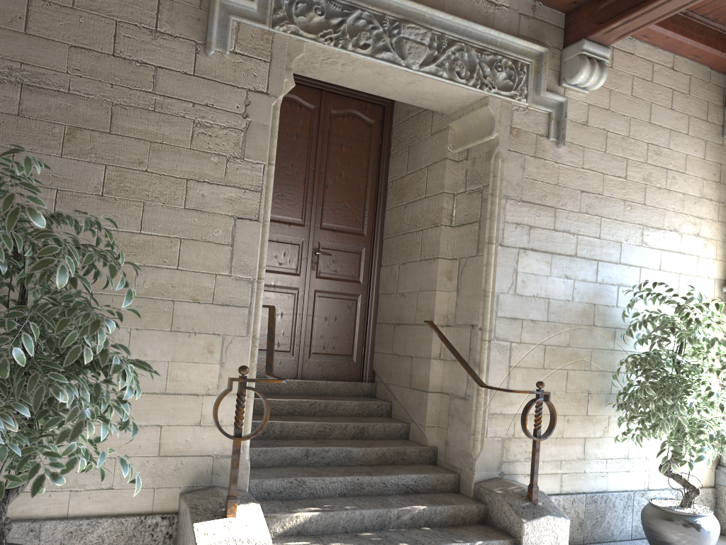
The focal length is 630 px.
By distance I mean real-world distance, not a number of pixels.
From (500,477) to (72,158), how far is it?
2.69 metres

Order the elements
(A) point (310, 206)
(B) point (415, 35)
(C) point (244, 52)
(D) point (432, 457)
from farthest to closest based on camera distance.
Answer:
(A) point (310, 206)
(D) point (432, 457)
(B) point (415, 35)
(C) point (244, 52)

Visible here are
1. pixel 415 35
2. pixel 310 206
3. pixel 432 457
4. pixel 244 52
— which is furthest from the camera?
pixel 310 206

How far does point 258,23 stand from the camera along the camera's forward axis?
2924 mm

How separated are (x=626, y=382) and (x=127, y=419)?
308 cm

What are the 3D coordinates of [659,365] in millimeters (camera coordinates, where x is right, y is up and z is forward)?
(1839, -396, 3893)

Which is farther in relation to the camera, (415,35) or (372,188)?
(372,188)

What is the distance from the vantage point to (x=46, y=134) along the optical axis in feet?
8.39

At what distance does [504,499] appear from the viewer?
322 centimetres

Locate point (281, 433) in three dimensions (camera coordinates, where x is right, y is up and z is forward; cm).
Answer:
(-47, -76, 363)

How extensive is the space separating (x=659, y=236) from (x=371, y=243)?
1.92 meters

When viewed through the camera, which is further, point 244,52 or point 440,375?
point 440,375

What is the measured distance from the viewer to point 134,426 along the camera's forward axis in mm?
2064

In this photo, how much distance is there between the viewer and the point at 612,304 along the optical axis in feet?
12.8

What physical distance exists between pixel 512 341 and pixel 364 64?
5.61 ft

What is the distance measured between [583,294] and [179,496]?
255 centimetres

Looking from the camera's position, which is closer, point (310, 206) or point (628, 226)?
point (628, 226)

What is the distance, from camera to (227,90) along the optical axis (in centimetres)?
288

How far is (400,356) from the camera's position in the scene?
13.6ft

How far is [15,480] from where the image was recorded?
177cm

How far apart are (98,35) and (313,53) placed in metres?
1.01

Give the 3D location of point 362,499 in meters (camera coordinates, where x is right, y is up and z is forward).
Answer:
(0.00, -1.01, 3.21)

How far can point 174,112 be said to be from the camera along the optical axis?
2777mm
